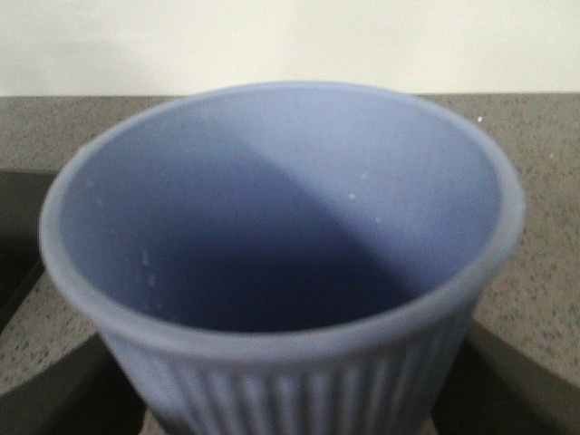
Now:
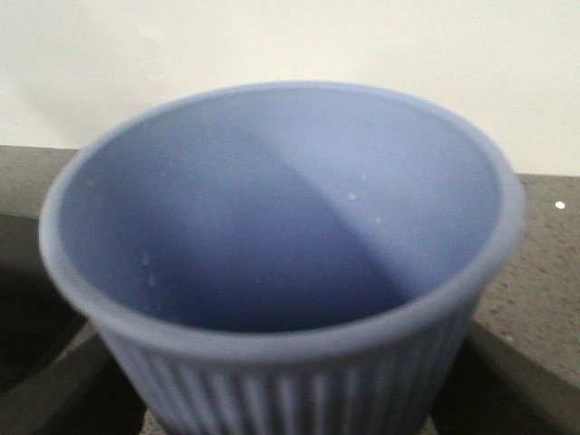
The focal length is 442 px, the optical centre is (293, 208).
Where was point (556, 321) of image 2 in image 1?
hidden
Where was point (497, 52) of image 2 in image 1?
out of view
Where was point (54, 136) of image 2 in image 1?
out of view
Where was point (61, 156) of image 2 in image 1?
out of view
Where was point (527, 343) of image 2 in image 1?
hidden
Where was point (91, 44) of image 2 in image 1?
out of view
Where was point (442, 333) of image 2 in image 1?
on the gripper
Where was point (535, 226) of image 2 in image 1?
hidden
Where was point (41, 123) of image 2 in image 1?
out of view
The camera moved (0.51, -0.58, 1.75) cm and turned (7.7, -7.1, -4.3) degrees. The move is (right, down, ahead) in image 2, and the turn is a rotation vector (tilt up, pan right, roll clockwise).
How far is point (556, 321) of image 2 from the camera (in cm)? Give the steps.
Match in image 1: hidden, so can't triangulate
Estimated depth ~ 20.7 cm
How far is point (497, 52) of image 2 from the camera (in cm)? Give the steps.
Match in image 1: out of view, so can't triangulate
Estimated depth ~ 27.2 cm
